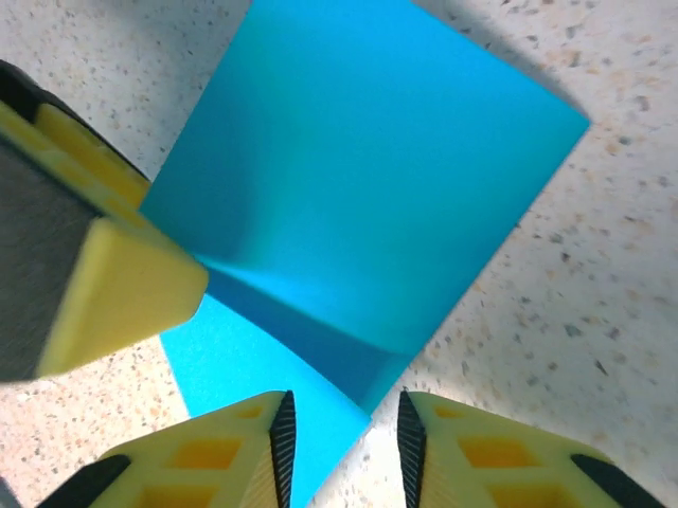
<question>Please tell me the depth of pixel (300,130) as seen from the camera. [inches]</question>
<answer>5.2 inches.</answer>
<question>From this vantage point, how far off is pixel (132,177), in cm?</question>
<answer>13.1 centimeters.</answer>
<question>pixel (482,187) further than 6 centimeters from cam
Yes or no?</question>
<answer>Yes.</answer>
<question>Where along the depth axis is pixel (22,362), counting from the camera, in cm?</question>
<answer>7.9 centimeters.</answer>
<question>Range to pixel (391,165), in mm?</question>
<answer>128 millimeters.</answer>
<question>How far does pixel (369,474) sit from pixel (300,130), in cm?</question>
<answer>11.7 centimeters.</answer>
